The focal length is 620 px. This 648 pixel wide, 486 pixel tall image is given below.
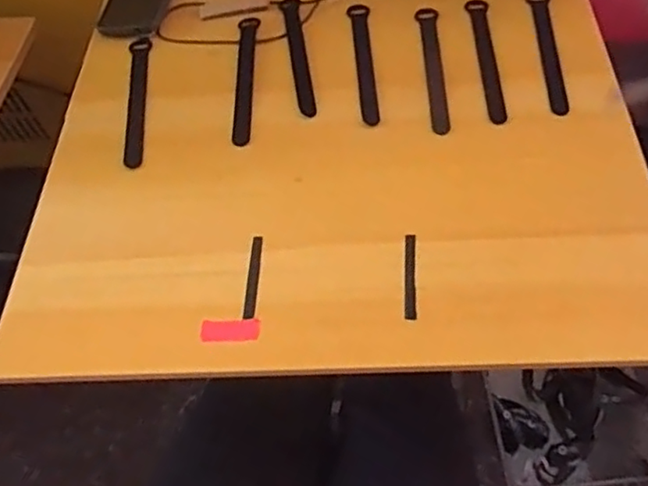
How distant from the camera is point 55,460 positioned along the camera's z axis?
1.058 meters

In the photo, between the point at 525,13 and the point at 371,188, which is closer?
the point at 371,188

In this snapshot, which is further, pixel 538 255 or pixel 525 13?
pixel 525 13

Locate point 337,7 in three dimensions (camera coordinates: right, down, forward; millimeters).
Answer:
(17, -288, 753)

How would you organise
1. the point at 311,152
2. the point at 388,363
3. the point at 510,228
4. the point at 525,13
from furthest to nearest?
the point at 525,13 → the point at 311,152 → the point at 510,228 → the point at 388,363

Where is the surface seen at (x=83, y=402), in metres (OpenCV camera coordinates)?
(-0.423, 0.281, 1.099)

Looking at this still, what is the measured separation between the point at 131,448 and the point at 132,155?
0.630 metres

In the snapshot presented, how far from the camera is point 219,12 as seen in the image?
77.1 centimetres

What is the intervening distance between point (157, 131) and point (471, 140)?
1.086 ft

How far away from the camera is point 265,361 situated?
20.38 inches

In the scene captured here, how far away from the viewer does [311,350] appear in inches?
20.42

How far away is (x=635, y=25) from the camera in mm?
944

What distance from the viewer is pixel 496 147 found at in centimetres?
61.4

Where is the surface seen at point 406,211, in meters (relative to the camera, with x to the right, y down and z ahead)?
(0.078, -0.030, 0.580)

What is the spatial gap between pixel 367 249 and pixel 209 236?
150 mm

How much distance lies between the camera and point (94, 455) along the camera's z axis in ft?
3.499

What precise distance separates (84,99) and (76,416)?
2.046 ft

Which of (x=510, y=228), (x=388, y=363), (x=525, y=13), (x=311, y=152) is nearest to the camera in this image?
(x=388, y=363)

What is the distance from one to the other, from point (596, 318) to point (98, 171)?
493mm

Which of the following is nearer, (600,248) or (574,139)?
(600,248)

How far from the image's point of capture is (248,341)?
52.5 centimetres

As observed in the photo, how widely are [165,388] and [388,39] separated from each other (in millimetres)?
665

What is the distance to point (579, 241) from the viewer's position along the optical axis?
1.818ft
